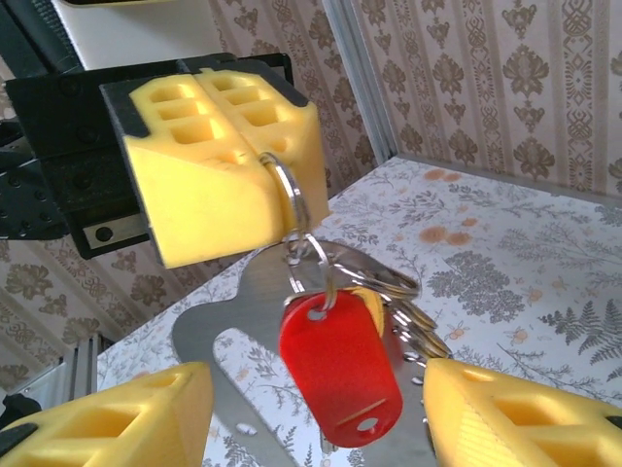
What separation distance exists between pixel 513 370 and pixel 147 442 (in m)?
0.388

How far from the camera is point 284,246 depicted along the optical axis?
85mm

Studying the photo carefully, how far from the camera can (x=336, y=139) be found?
0.849 meters

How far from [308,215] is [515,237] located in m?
0.495

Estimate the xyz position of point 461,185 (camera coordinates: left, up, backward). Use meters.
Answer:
(-0.253, 0.082, -0.649)

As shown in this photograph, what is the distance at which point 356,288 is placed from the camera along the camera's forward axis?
83mm

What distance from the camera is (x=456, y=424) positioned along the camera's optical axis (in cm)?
7.5

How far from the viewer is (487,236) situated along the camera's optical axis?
523 mm

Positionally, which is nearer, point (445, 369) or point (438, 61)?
point (445, 369)

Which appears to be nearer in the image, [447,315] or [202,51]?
[202,51]

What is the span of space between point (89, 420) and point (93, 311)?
75.7 cm

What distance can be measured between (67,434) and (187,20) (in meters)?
0.135

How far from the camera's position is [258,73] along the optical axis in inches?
4.72

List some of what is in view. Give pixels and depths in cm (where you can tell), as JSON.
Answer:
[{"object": "keys", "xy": [417, 336], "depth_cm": 9.0}, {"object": "split ring", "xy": [288, 199]}, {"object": "floral table cover", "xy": [505, 253], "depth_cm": 48.7}, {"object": "flat keyring", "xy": [228, 326]}]

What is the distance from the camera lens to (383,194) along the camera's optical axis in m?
0.728

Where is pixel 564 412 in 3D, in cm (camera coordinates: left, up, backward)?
(-4.4, -3.1, -6.6)

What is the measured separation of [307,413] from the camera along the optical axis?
16.26 inches

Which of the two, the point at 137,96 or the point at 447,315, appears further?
the point at 447,315
